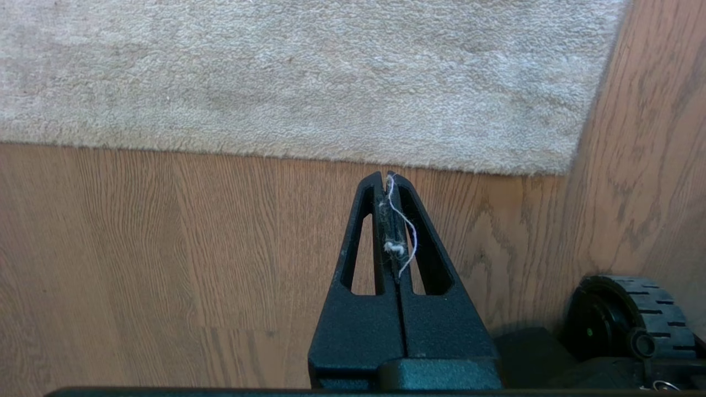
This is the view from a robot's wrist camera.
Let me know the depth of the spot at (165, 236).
49.1 cm.
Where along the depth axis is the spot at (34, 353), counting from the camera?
61.7 cm.
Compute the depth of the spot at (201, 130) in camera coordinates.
41.6 cm.
